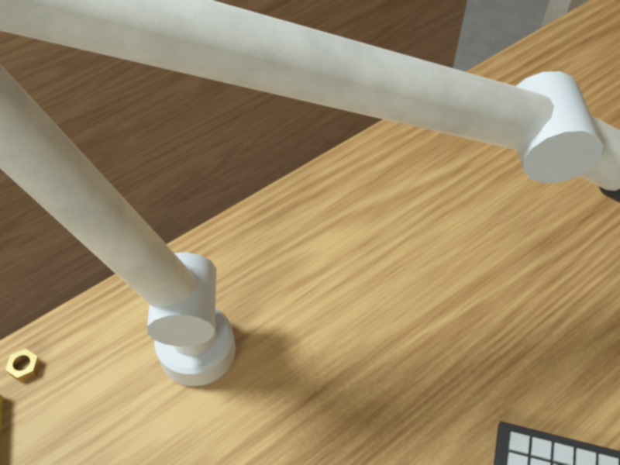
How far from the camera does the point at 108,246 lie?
1.605 ft

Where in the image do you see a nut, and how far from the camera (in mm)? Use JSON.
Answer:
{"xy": [18, 360], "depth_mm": 664}

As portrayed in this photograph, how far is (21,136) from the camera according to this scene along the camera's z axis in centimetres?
40.5

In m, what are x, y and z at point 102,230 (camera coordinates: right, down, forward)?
(-0.143, -0.001, 0.477)

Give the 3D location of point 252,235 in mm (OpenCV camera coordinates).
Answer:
(-63, 3, 760)

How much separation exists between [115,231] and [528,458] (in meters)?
0.400

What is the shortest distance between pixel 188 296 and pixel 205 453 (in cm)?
15.5

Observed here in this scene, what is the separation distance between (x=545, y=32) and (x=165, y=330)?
695 mm

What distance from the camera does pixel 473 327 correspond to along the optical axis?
0.693 m

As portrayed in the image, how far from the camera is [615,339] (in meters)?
0.686

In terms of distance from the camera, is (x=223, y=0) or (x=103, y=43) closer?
(x=103, y=43)

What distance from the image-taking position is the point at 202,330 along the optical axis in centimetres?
57.8

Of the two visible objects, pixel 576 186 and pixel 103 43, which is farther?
pixel 576 186

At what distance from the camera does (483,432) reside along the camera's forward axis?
0.630 m

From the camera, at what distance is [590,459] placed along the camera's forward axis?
59.9 cm

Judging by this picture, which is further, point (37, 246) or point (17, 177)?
point (37, 246)

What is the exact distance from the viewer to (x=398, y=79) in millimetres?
431

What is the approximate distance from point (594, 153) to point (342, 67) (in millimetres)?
206
